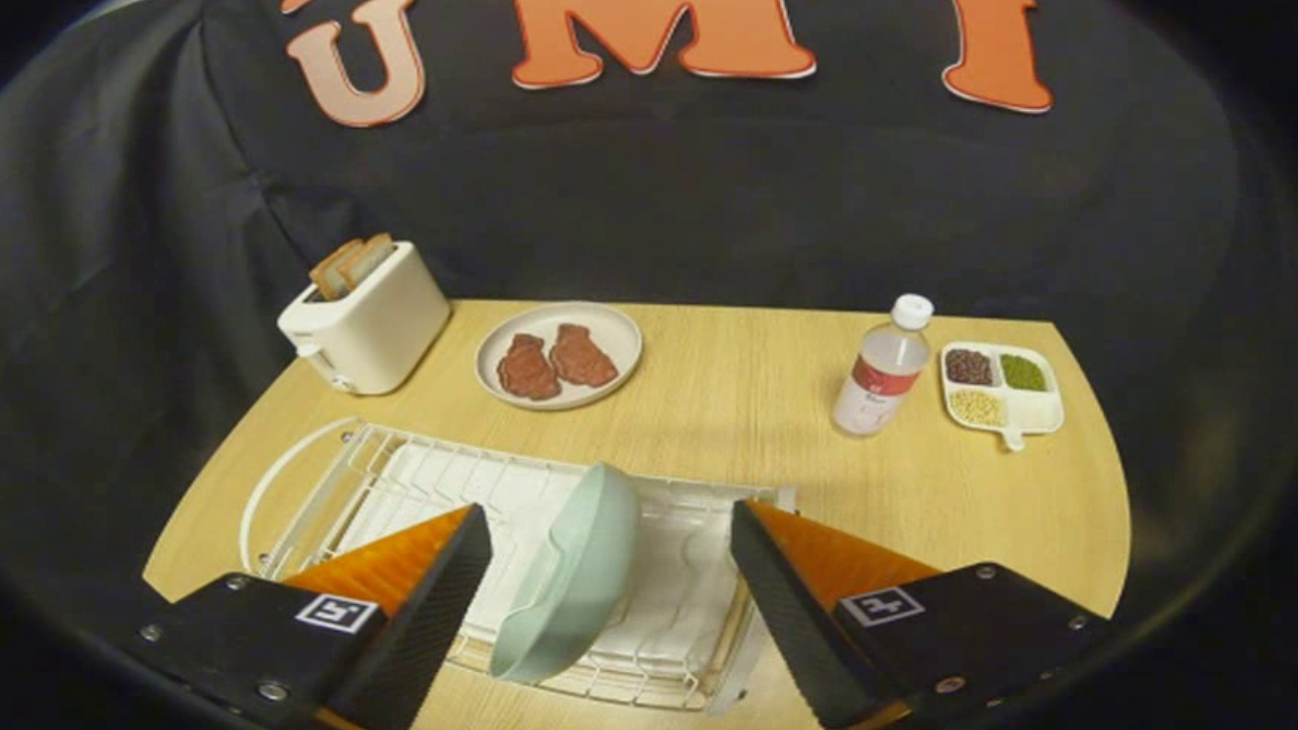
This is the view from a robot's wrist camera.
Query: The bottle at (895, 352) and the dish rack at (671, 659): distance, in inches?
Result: about 13.0 inches
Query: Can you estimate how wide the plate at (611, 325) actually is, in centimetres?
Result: about 21.1 centimetres
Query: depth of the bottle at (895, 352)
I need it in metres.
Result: about 0.345 metres
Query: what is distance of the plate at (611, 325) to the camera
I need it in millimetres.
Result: about 624 millimetres
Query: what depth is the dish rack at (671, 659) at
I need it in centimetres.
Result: about 29.4 centimetres
